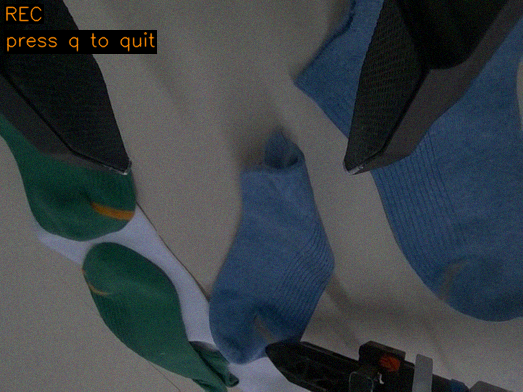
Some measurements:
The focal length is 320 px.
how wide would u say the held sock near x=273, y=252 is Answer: It measures about 7.3 centimetres.
